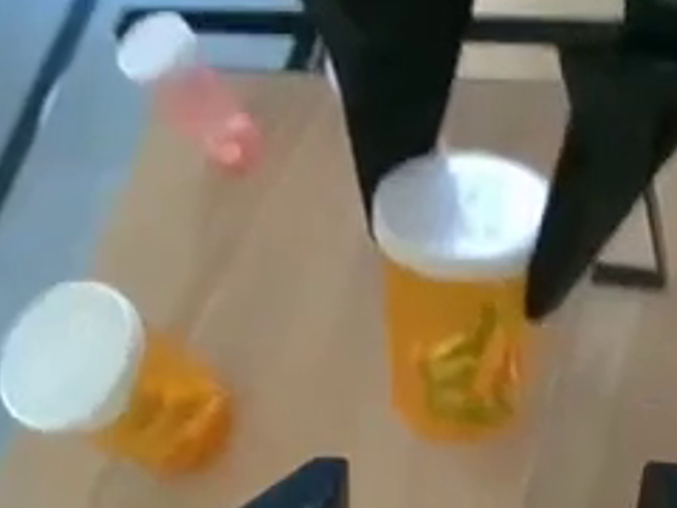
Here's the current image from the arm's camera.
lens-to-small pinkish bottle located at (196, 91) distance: 33.7 centimeters
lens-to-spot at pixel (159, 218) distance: 37.3 centimeters
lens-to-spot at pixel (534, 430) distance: 28.2 centimeters
